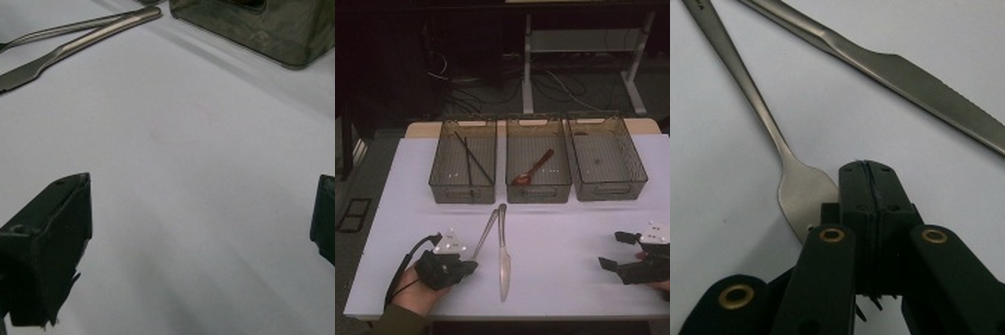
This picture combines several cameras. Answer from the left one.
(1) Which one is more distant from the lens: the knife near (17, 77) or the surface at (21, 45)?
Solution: surface at (21, 45)
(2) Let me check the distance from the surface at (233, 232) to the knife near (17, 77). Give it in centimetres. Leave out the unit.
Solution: 21.1
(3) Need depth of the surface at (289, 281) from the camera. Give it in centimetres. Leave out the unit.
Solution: 12.0
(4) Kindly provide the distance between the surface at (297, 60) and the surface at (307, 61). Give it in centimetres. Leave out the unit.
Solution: 0.9
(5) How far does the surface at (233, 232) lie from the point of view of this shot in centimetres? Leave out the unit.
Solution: 13.7
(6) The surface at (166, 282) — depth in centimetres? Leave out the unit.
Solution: 12.7
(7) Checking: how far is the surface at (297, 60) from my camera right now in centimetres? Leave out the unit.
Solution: 20.8
